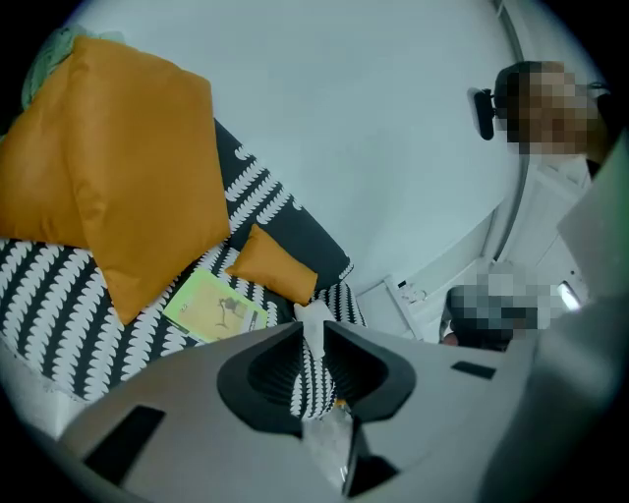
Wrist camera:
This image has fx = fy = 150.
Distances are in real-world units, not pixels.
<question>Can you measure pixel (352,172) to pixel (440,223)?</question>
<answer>788 millimetres</answer>
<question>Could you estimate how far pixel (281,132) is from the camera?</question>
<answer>408 millimetres</answer>
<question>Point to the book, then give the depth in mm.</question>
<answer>(214,307), 306 millimetres</answer>
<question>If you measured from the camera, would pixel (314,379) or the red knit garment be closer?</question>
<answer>I can't tell, because I don't see any red knit garment.</answer>
